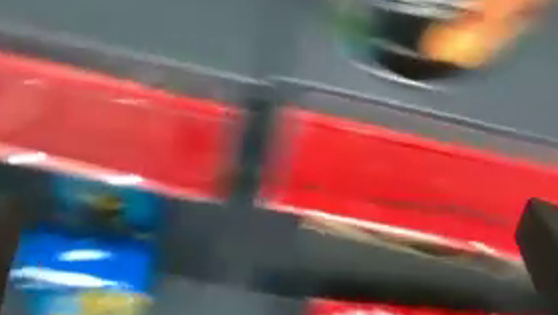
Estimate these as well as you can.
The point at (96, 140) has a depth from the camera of 23.6 centimetres.
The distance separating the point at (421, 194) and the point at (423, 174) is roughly 0.9 centimetres.
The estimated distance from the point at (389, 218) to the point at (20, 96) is 14.2 centimetres.
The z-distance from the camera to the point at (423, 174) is 24.1 centimetres.
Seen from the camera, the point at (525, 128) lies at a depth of 23.9 centimetres.
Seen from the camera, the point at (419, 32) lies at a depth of 21.9 centimetres.
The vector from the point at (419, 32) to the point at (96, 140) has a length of 11.7 centimetres.
